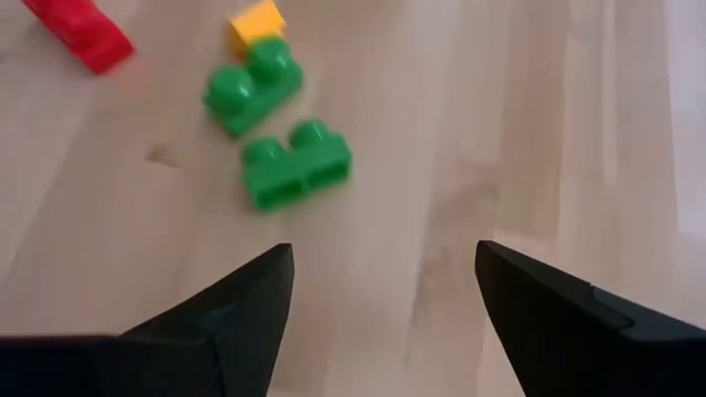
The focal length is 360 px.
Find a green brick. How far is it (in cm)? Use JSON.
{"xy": [285, 174], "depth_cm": 20.1}
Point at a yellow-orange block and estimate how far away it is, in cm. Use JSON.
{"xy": [258, 22], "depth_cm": 23.0}
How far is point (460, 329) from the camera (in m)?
0.222
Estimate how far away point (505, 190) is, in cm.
25.3
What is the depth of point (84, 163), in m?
0.225
